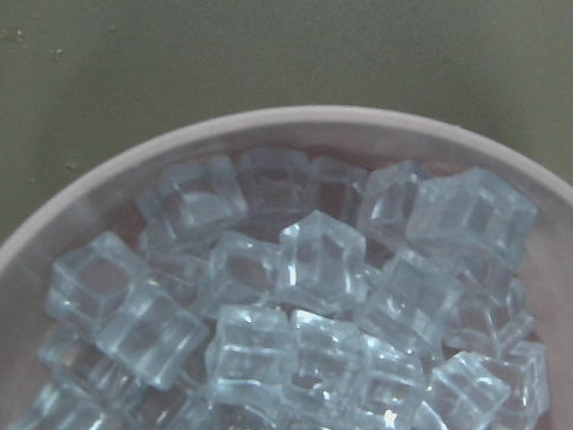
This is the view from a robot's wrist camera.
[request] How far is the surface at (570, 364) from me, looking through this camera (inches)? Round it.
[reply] From the lens, the surface at (570, 364) is about 7 in away.
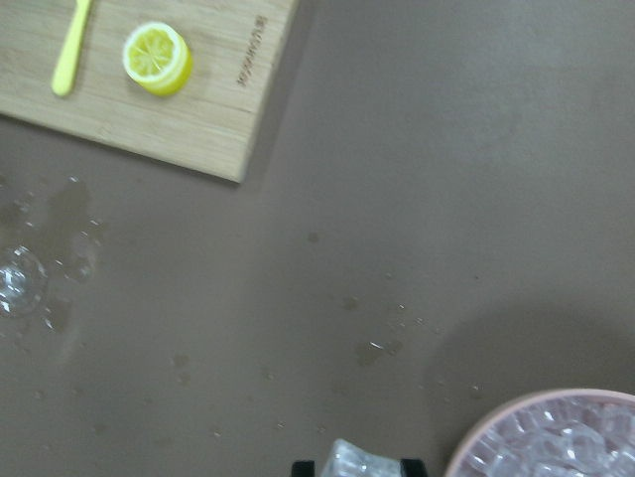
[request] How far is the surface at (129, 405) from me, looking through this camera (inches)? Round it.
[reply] From the lens, the surface at (129, 405) is about 17 in away.
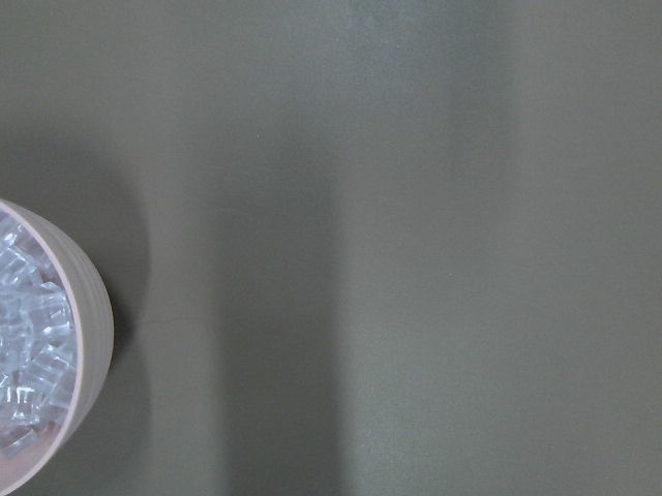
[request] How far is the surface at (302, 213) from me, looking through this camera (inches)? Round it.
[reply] From the lens, the surface at (302, 213) is about 14 in away.
